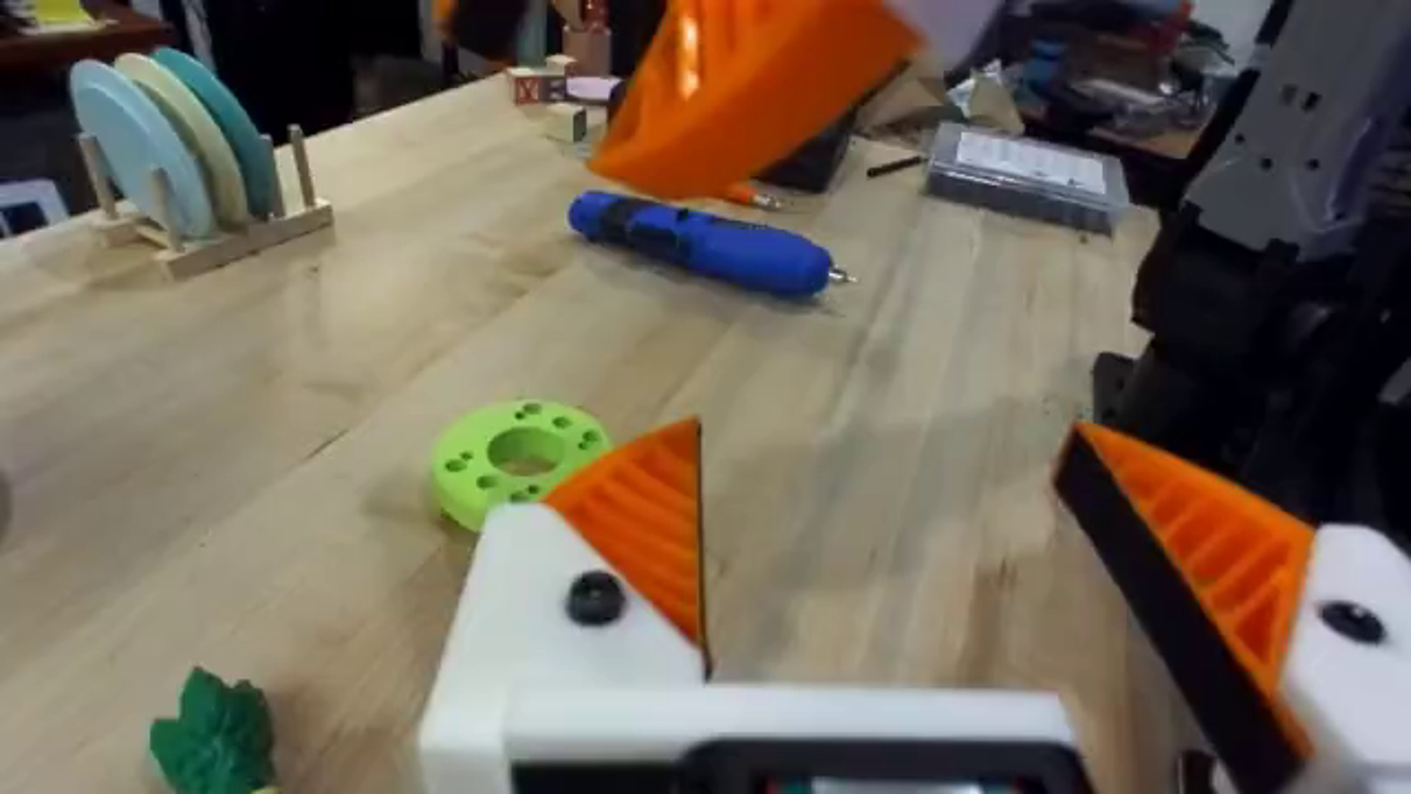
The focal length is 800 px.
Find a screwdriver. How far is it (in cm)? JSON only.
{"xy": [752, 254], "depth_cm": 58.0}
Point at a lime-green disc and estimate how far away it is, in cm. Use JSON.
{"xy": [516, 444], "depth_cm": 41.0}
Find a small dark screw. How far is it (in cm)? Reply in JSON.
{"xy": [596, 592], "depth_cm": 12.4}
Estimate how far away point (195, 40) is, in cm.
231.5
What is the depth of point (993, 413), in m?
0.509
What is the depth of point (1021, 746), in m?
0.097
